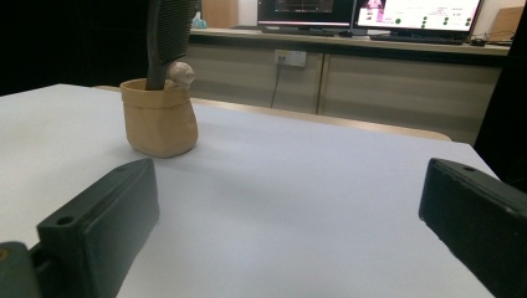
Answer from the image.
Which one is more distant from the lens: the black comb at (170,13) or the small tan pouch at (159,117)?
small tan pouch
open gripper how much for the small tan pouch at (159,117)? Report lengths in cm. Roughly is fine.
7
